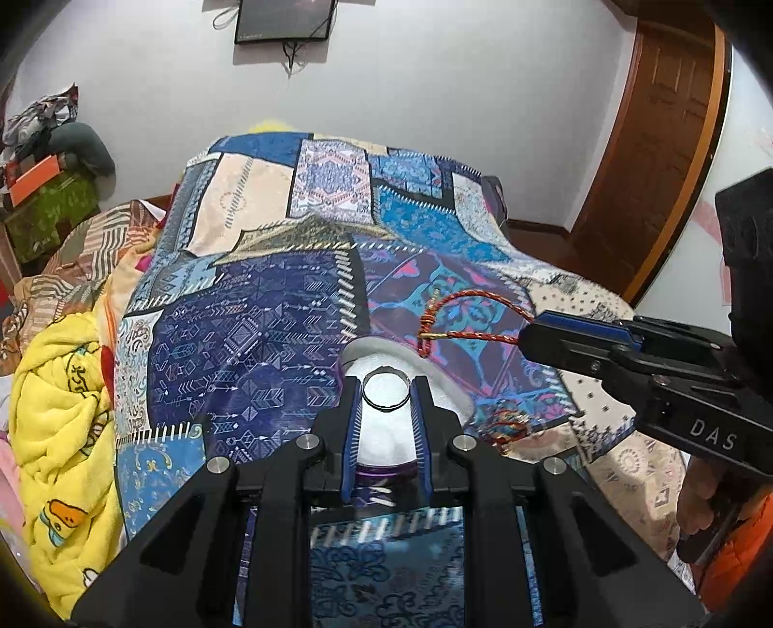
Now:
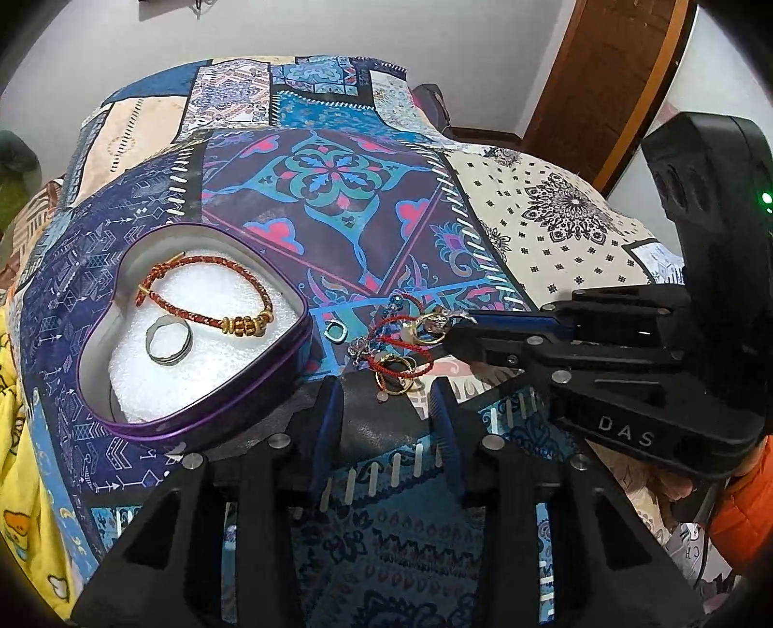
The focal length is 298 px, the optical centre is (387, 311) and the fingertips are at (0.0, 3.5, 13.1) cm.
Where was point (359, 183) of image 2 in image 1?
[478, 316]
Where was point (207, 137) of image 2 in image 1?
[351, 241]
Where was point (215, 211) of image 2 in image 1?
[383, 322]
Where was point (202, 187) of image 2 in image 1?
[367, 296]
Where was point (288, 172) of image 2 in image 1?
[432, 300]
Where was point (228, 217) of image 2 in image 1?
[392, 328]
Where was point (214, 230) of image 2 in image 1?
[393, 342]
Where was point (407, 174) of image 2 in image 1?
[506, 310]
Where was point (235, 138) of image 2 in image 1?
[382, 254]
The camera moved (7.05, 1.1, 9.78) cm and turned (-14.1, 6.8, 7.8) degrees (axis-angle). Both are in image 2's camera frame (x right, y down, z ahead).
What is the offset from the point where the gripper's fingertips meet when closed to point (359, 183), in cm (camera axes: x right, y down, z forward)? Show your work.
In image 1: (478, 316)
Lens distortion: too large to triangulate
Estimated depth ≈ 18.9 cm
Right of the camera ≈ -1.9 cm
Down from the camera ≈ -8.7 cm
From the fingertips = (right, down, depth) - fingertips = (-1.9, -8.7, 18.9) - (0.0, 3.5, 13.1) = (-1.9, -12.2, 5.8) cm
Between the fingers? no
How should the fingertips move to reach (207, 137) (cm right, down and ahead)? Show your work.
In image 1: (351, 241)
Lens distortion: too large to triangulate
Estimated depth ≈ 20.2 cm
Right of the camera ≈ -16.6 cm
Down from the camera ≈ -16.1 cm
From the fingertips = (right, down, depth) - fingertips = (-16.6, -16.1, 20.2) - (0.0, 3.5, 13.1) = (-16.6, -19.6, 7.1) cm
Between the fingers? no
